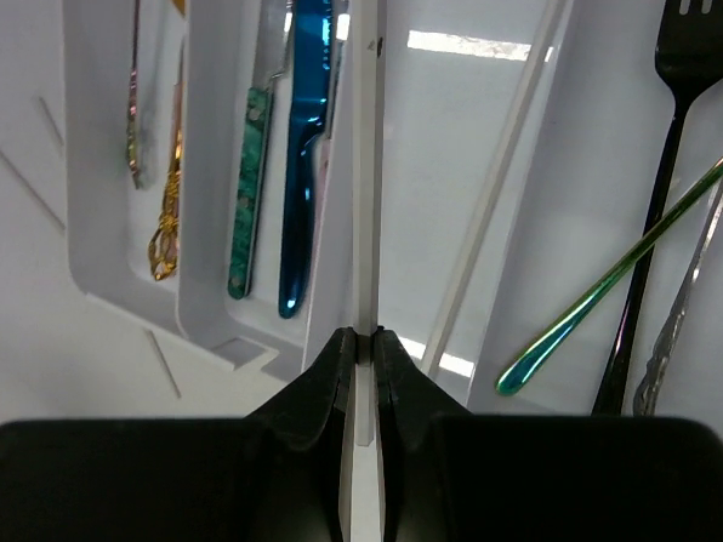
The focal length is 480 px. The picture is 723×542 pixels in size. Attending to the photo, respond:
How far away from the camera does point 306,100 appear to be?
23.0 cm

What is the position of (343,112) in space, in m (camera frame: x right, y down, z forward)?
(-0.008, -0.069, 0.209)

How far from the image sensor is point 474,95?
20.0 centimetres

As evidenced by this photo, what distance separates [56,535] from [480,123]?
20.1 cm

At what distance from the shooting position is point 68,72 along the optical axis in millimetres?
253

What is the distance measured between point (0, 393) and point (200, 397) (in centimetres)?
27.4

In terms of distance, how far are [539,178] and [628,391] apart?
95mm

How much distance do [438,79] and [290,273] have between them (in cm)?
12.1

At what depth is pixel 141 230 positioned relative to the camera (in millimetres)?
311

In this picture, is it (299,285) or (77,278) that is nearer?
(299,285)

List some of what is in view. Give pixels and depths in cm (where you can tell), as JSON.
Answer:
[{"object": "pale stick", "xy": [366, 154]}, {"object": "blue knife", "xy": [306, 142], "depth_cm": 23.5}, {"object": "white tray", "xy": [90, 166], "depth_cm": 28.0}]

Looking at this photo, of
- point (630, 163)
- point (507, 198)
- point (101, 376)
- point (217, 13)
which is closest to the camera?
point (630, 163)

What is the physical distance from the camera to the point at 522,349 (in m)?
0.214

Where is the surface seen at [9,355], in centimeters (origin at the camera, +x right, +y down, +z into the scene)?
(-32.2, 7.8, 43.3)

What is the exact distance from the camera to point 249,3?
23.3 centimetres

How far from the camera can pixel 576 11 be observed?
6.91 inches

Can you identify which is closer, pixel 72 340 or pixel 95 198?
pixel 95 198

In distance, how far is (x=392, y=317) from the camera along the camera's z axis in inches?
9.51
